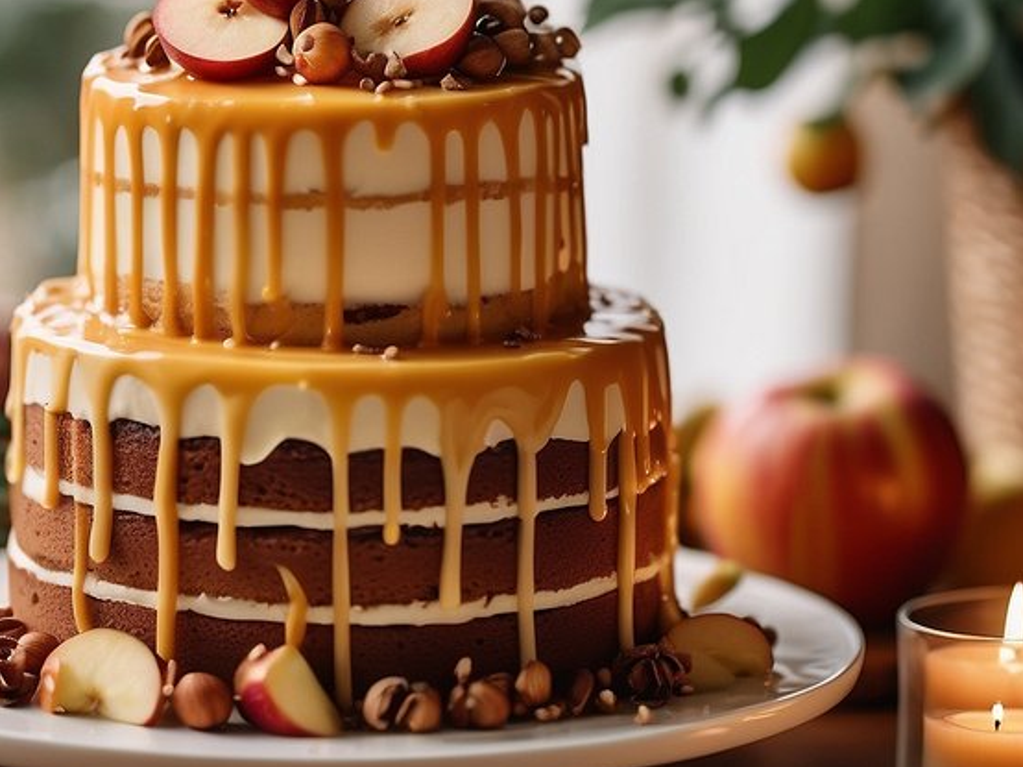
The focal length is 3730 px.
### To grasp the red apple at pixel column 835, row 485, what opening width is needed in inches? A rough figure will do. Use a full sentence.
Width-wise, the red apple at pixel column 835, row 485 comes in at 3 inches.

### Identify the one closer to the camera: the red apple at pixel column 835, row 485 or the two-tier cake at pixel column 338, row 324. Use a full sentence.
Between the red apple at pixel column 835, row 485 and the two-tier cake at pixel column 338, row 324, the one closer to the camera is the two-tier cake.

